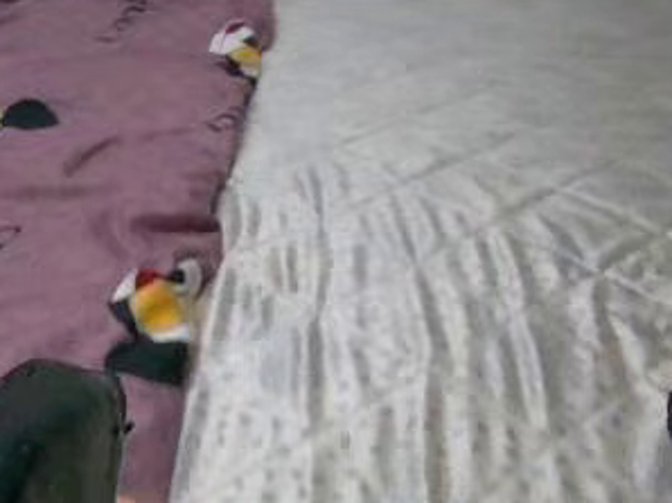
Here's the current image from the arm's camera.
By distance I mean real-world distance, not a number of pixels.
The spot at pixel [623, 73] and the spot at pixel [454, 287]: distance?

Approximately 21 inches.

The spot at pixel [181, 111] and the spot at pixel [323, 32]: distance?

Approximately 13 inches.

The spot at pixel [280, 59] and the spot at pixel [55, 235]: distance?

Approximately 18 inches.

Camera-to-spot at pixel [407, 204] range?

Approximately 30 inches.

Measured from the camera, is the spot at pixel [55, 235] farther than the spot at pixel [181, 111]?

No.

The spot at pixel [280, 59] and the spot at pixel [454, 287]: which of them is farther from the lens?

The spot at pixel [280, 59].

How far away does the spot at pixel [323, 32] sit from the point where this was shot?

Approximately 44 inches.

